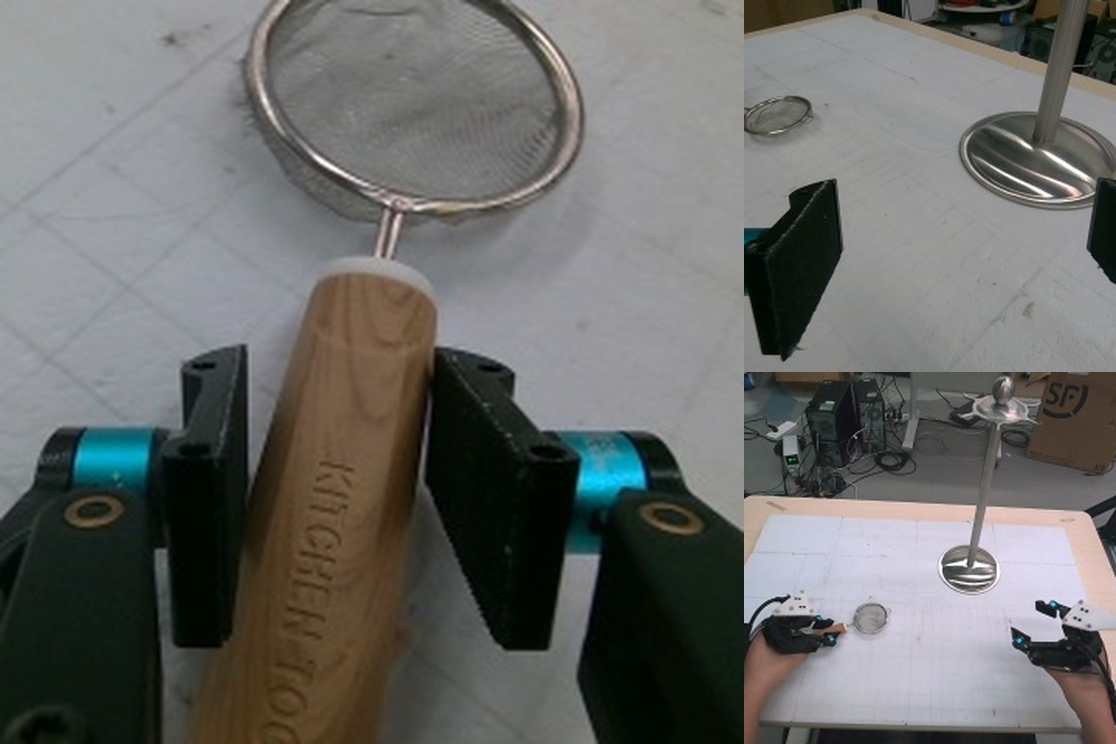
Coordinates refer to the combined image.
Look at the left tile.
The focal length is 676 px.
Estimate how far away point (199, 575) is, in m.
0.071
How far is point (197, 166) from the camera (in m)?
0.143
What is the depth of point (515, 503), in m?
0.069
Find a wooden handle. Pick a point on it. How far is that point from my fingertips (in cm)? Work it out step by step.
Where the fingertips would meet: pixel (333, 416), depth ~ 11.4 cm
Wooden handle: pixel (336, 497), depth ~ 8.1 cm
Ahead = object depth - fingertip depth = 8.1 - 11.4 = -3.3 cm
Right of the fingertips ~ -0.2 cm
Down from the fingertips ~ 0.8 cm
Total distance = sqrt(ahead**2 + right**2 + down**2) = sqrt((-3.3)**2 + (-0.2)**2 + 0.8**2) = 3.4 cm
